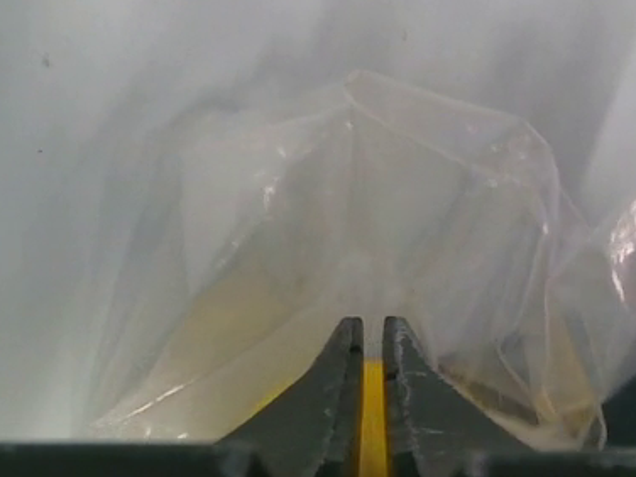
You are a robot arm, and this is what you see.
For the spot at <251, 142> and the spot at <442, 347>, whose distance to the camera is larger? -> the spot at <442, 347>
I need the actual distance from the spot at <176, 173> to the spot at <442, 347>, not the on-screen one. -> 0.098 m
Now determine: the spot at <308, 459> or the spot at <176, 173>, which is farther from the camera? -> the spot at <176, 173>
Can you tell how far the spot at <2, 423> is from the camera? -> 0.155 m
If you stretched a string from the spot at <153, 371> straight to the spot at <508, 366>, how long would it be? -> 0.107 m
Not the pixel distance, the real one: how far is the spot at <308, 459> from the spot at <251, 142>? -> 0.111 m
What's the distance to the spot at <153, 371> from the camera position? -> 0.171 m
